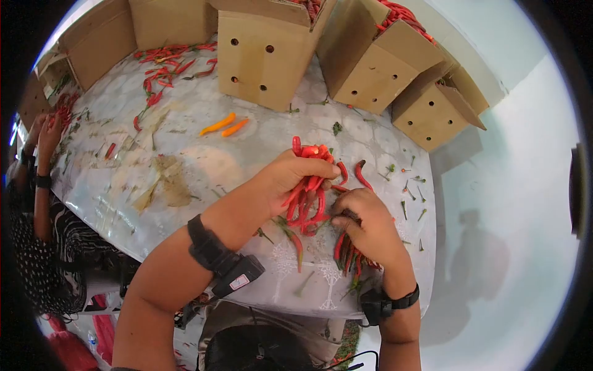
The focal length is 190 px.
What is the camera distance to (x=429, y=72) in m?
0.27

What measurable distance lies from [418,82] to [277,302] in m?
0.51

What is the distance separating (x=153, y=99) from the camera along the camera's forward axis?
269 mm

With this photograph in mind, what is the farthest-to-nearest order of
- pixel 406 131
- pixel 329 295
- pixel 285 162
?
1. pixel 406 131
2. pixel 329 295
3. pixel 285 162

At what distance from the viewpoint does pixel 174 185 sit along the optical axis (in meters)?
0.24

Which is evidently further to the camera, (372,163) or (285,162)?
(372,163)

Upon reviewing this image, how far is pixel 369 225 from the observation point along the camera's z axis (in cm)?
23.7

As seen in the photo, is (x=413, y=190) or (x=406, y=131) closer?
(x=413, y=190)

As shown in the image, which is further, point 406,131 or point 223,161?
point 406,131

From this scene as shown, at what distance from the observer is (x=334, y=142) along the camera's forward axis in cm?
36.4

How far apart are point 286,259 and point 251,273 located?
7.1cm

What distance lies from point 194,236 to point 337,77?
425 millimetres

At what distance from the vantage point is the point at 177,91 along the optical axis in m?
0.31

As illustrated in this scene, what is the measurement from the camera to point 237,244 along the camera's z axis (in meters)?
0.21

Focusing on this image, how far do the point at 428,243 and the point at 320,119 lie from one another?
379 mm

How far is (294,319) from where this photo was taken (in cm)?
35.9

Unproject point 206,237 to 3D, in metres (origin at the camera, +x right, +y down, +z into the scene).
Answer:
(-0.097, 0.050, 0.185)

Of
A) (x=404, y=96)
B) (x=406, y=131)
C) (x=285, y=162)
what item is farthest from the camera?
(x=406, y=131)

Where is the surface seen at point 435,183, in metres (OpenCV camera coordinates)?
(0.669, -0.040, 0.733)

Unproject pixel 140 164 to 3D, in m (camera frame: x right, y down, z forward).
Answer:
(-0.271, -0.047, 0.244)

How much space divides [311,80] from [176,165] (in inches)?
14.44

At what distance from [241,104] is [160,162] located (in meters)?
0.19

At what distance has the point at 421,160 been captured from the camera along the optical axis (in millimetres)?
439
